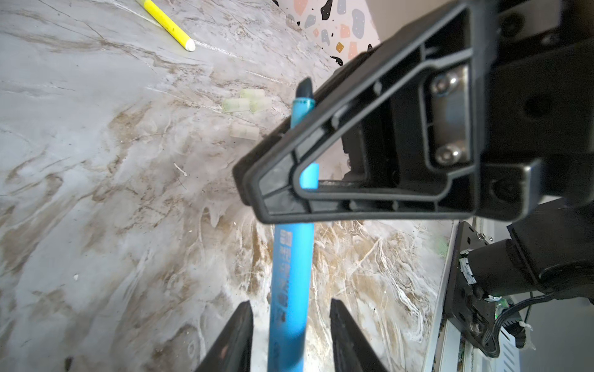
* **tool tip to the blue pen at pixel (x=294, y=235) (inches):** 1.7
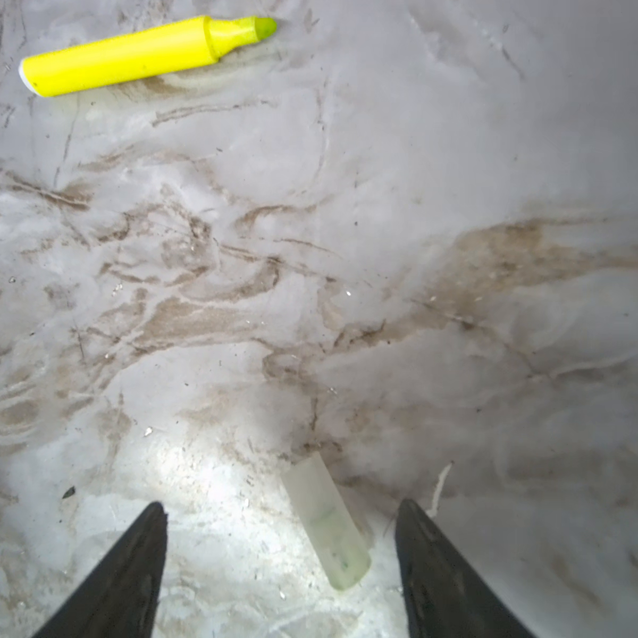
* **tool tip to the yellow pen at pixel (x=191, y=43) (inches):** 6.3
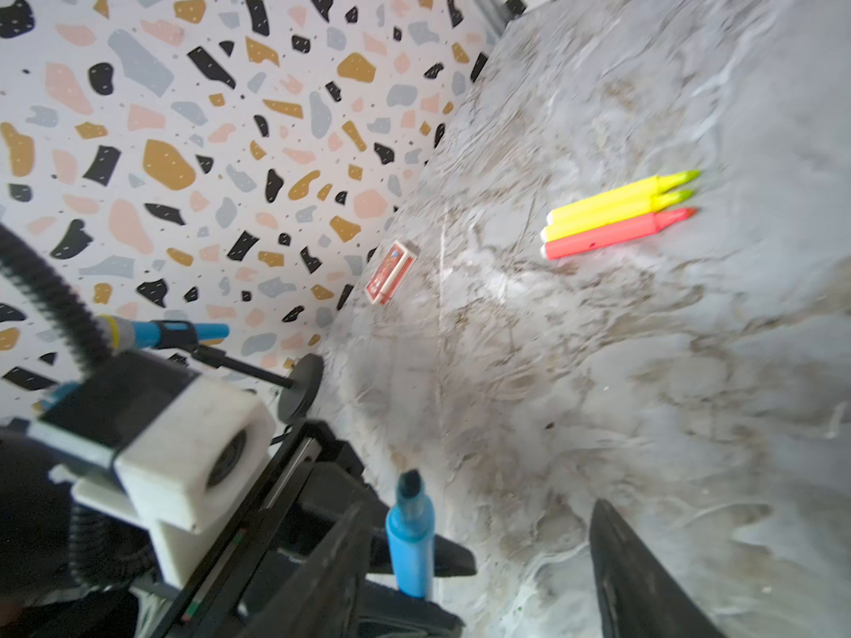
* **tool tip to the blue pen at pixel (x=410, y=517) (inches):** 0.8
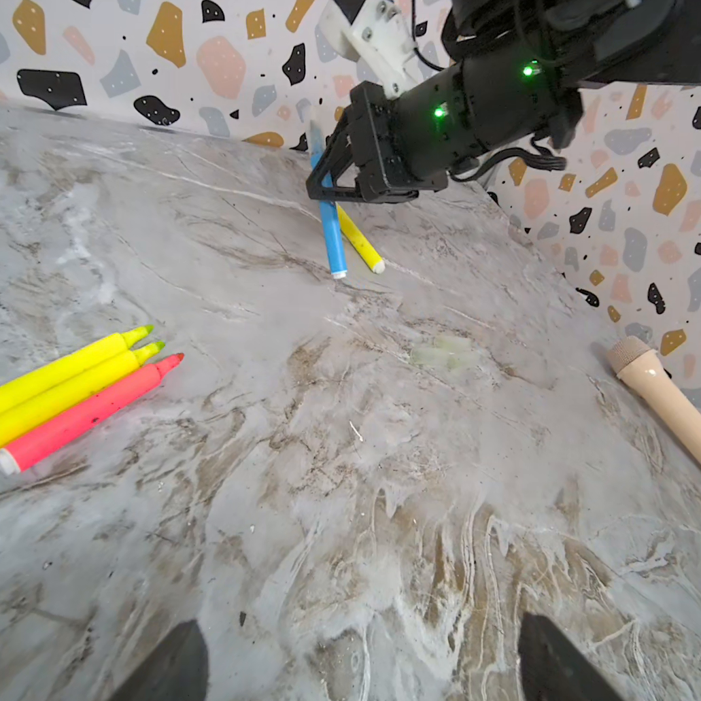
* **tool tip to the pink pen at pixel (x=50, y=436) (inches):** 9.3
